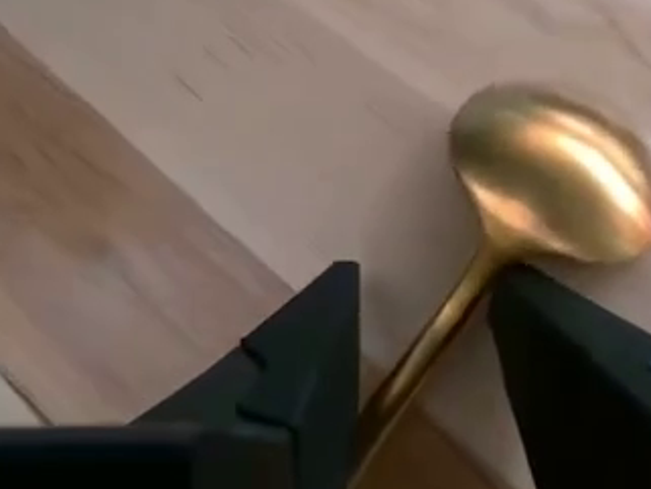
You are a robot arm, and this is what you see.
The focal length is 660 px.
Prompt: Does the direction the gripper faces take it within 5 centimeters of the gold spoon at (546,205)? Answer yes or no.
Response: yes

